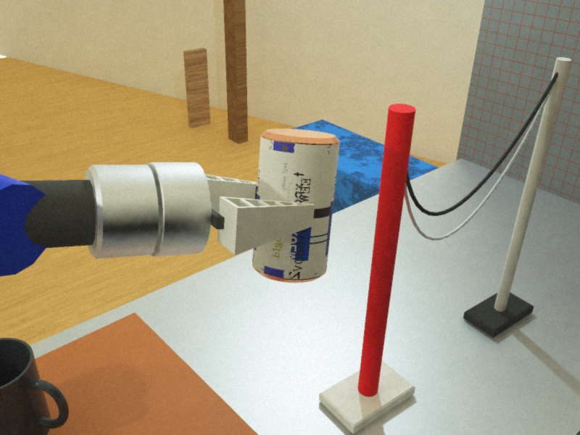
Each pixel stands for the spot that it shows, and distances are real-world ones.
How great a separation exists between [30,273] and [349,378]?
5.627 feet

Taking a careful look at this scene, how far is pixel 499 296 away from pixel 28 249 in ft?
2.115

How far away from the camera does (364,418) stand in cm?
65.8

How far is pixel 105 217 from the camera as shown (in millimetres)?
391

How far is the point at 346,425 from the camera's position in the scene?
662mm

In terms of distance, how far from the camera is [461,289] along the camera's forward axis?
0.894 meters

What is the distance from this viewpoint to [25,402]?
600 mm

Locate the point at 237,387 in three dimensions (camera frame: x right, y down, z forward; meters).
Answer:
(-0.065, 0.210, 0.713)

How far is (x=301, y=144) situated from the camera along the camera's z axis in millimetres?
451

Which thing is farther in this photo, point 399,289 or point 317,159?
point 399,289

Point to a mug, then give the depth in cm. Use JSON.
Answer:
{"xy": [25, 393], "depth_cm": 59.8}

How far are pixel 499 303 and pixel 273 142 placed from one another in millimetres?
511

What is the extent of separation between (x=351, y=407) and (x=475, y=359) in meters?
0.199

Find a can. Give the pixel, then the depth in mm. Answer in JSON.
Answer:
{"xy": [299, 180], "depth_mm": 459}

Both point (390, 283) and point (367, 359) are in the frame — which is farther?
point (367, 359)

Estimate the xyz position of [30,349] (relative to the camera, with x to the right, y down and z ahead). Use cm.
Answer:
(-27.9, 14.2, 62.0)

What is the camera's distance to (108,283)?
2056 millimetres

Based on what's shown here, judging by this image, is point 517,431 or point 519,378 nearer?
point 517,431

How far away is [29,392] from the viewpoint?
0.603m
